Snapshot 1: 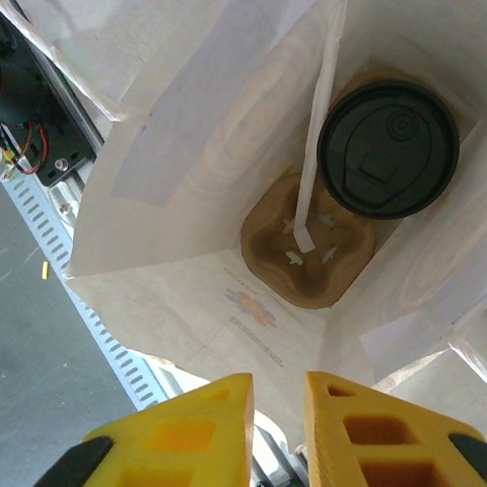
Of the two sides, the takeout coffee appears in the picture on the right.
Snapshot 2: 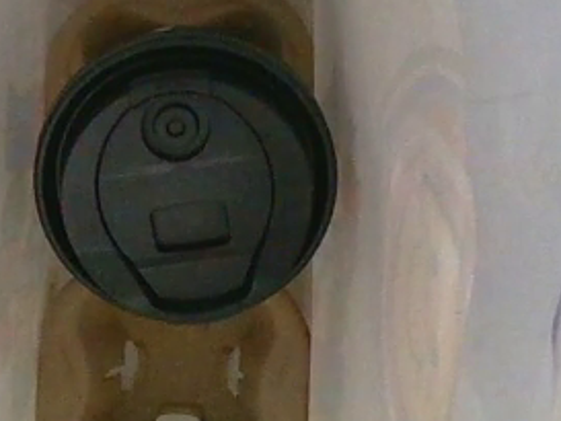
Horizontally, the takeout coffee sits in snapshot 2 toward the left.
